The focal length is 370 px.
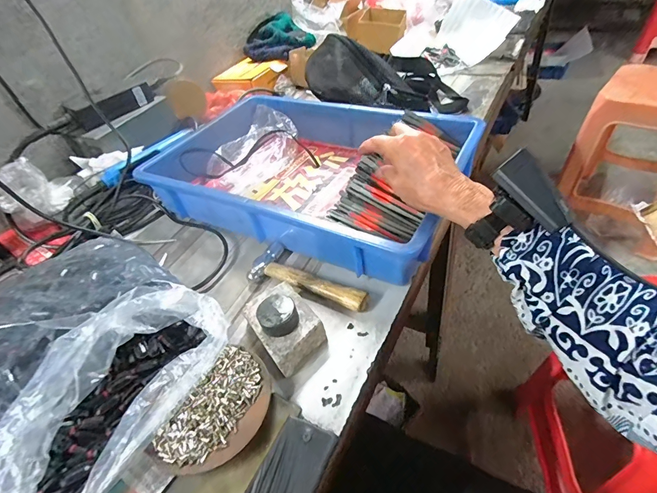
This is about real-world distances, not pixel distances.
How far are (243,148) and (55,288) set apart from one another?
366 mm

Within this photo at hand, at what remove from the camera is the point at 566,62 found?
218.6 cm

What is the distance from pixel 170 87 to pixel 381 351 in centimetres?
61.5

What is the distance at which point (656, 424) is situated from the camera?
0.261 metres

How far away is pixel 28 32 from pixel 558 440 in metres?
1.146

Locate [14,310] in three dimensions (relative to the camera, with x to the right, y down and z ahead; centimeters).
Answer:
(-31.6, 6.5, 38.4)

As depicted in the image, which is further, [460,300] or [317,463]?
[460,300]

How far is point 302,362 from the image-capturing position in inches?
14.63

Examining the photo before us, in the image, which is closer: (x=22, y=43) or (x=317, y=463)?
(x=317, y=463)

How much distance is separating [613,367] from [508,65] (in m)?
0.776

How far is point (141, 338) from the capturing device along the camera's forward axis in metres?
0.407

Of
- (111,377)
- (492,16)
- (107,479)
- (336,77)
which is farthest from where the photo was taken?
(492,16)

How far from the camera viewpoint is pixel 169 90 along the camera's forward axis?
0.692 m

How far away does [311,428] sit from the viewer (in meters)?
0.315

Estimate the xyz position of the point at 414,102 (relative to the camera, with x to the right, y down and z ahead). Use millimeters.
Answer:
(166, -276, 709)

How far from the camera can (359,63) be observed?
2.355ft

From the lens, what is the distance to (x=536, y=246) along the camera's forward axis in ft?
1.025

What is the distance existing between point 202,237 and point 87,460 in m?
0.290

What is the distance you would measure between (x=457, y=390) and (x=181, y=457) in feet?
2.845

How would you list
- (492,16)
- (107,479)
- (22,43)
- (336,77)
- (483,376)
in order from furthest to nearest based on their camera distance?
1. (483,376)
2. (492,16)
3. (336,77)
4. (22,43)
5. (107,479)

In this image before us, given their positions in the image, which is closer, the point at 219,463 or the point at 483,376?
the point at 219,463

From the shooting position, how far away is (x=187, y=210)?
55.6 cm

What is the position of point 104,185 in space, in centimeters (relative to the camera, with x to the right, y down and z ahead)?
(-34.6, -9.4, 58.6)
